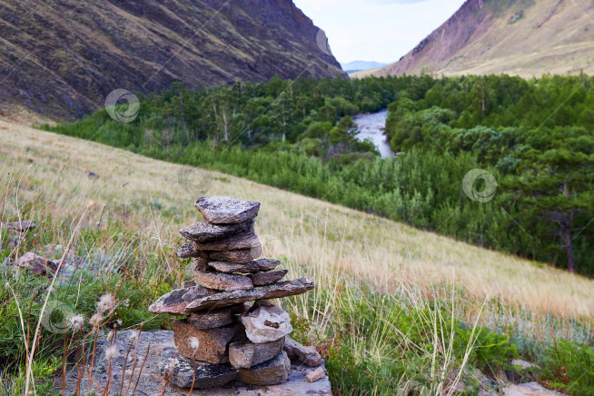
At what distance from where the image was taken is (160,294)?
368cm

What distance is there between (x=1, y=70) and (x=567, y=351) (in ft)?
214

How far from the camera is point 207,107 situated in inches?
1686

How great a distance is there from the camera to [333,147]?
37.7 metres

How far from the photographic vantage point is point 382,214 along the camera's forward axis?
91.8 ft

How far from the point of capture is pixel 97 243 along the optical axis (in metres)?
4.74

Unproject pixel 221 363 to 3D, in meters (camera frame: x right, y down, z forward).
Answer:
(-0.46, 1.00, 2.55)

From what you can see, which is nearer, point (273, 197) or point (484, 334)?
point (484, 334)

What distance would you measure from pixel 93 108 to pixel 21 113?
10.9 m

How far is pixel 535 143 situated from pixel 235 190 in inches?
828

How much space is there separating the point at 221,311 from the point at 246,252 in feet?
1.32

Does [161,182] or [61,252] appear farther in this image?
[161,182]

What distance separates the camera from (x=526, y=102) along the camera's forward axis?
115 ft

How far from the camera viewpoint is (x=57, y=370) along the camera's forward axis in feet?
7.68

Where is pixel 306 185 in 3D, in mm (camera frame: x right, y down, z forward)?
(737, -914, 30626)

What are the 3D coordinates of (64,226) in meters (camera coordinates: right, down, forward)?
(-2.65, 0.33, 4.91)

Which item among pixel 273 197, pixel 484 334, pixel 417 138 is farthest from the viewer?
pixel 417 138

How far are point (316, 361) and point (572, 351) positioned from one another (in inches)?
106

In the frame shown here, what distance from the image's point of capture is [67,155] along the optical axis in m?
17.7

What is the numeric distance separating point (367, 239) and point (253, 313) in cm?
1144

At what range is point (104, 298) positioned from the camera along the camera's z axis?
1.83 m

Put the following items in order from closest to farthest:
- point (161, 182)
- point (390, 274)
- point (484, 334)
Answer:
point (484, 334)
point (390, 274)
point (161, 182)
